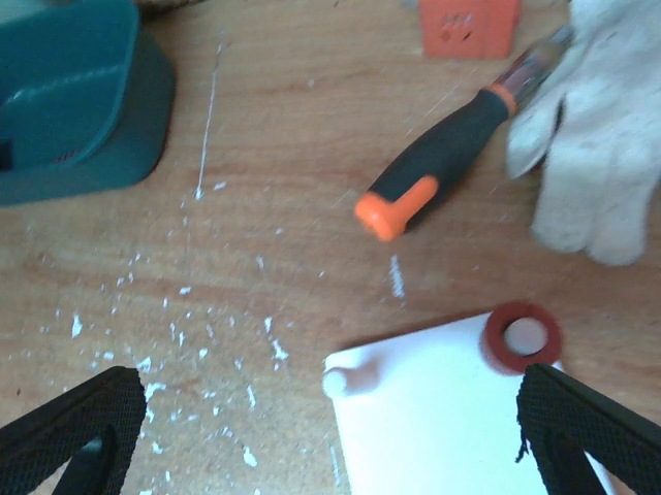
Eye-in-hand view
Prompt: The bare white peg at column 337, row 383 and the white glove at column 594, row 155: which is further from the camera? Format: JSON
Response: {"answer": "white glove"}

Prompt: Is it the white peg board at column 454, row 423 or the small orange block at column 467, row 23 that's farther from the camera? Format: JSON
Response: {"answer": "small orange block"}

Prompt: What distance is the surface at column 364, row 310 from the camera at in centimetres? Format: JSON
Response: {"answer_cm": 25}

